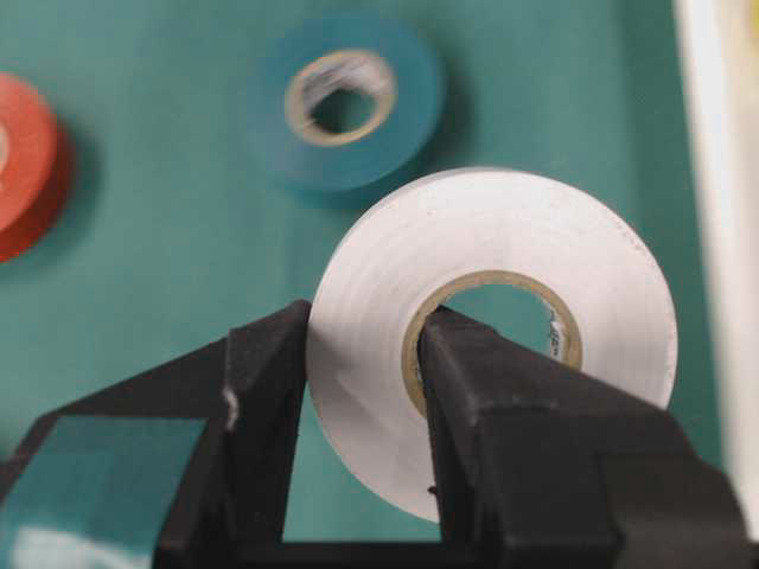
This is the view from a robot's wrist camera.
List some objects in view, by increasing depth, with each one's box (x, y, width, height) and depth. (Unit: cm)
1. blue tape roll: [250, 12, 194, 193]; 28.3 cm
2. red tape roll: [0, 73, 72, 189]; 28.5 cm

